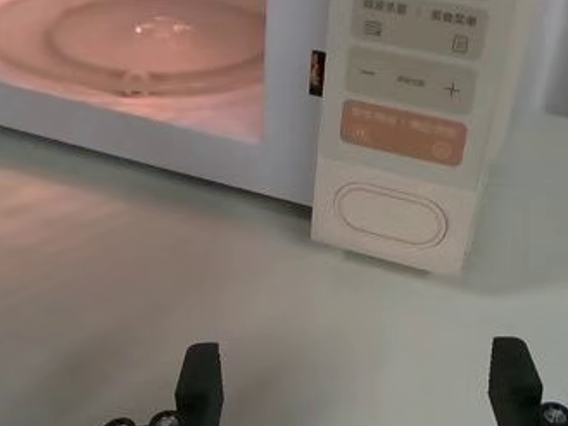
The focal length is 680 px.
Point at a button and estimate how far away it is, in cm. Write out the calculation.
Position in the image: (396, 216)
Edges: (336, 199), (446, 230)
Apparent span = sqrt((446 - 336)**2 + (230 - 199)**2) = 114 px
True span ~ 5.7 cm
Depth = focal length * true span / apparent span = 680 * 5.7 / 114 = 34.0 cm
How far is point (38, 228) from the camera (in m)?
0.375
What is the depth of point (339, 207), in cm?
34.8
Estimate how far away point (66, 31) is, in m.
0.506
